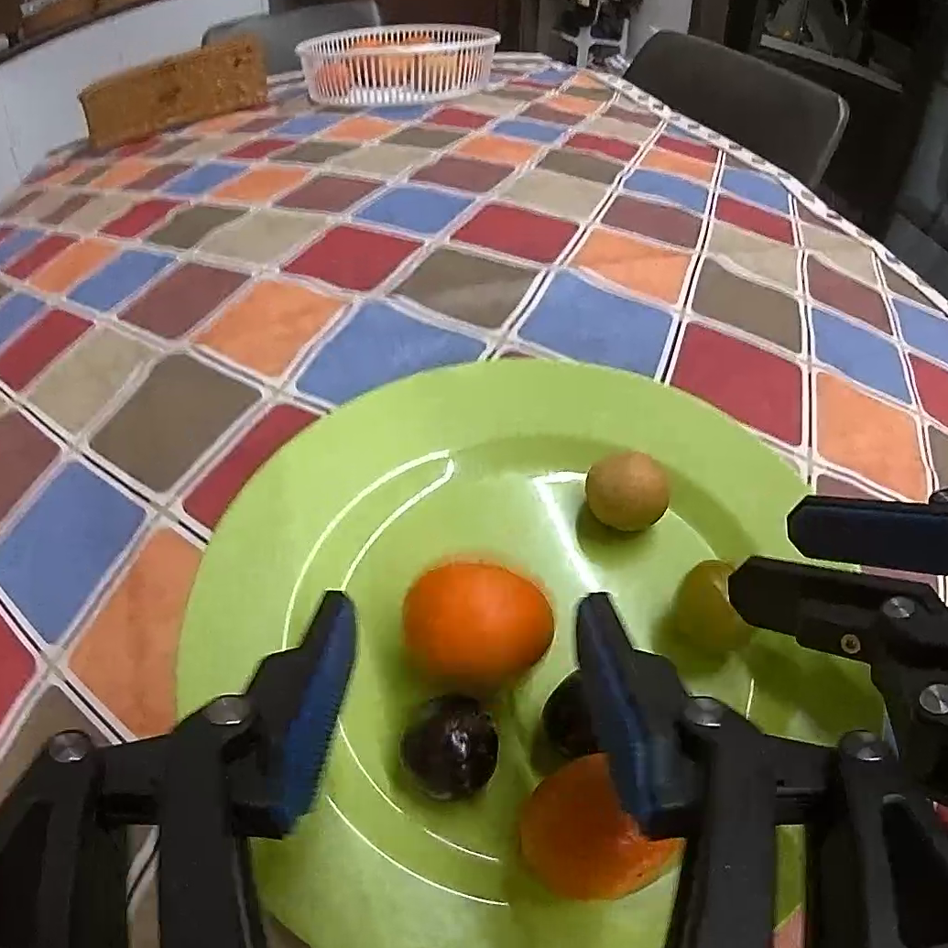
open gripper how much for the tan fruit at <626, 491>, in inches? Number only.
1.1
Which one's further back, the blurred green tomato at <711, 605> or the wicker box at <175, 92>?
wicker box
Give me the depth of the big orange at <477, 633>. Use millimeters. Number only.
116
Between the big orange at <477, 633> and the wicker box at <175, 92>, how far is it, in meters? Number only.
0.759
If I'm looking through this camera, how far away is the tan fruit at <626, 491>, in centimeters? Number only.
17.5
